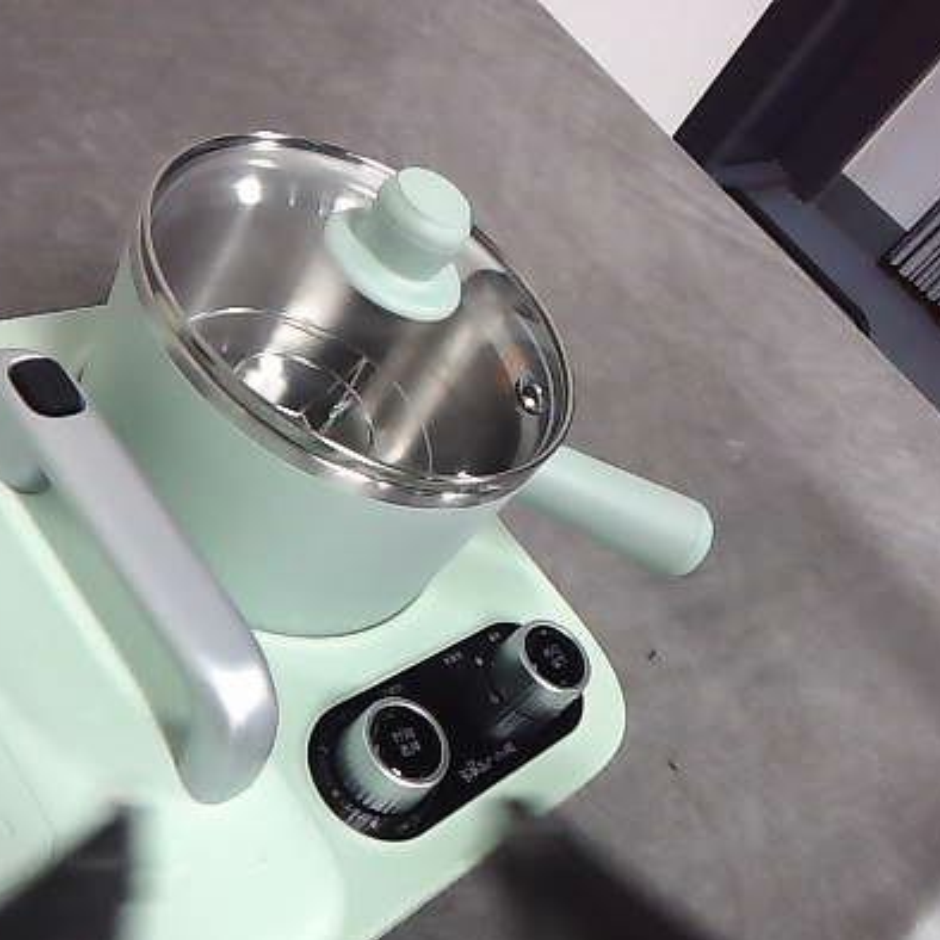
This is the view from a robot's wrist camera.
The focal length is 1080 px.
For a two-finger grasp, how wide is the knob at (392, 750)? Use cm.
approximately 3.6 cm
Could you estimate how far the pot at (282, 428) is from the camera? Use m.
approximately 0.305 m
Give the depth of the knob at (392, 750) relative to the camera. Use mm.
approximately 345 mm
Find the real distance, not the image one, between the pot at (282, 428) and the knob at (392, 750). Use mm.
approximately 110 mm
